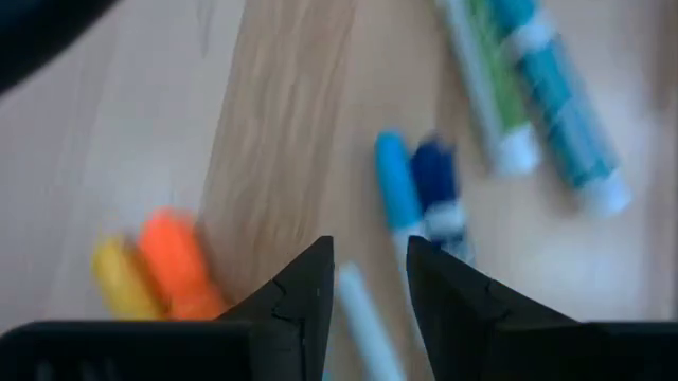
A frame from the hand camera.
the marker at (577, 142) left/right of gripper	right
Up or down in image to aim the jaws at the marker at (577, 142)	up
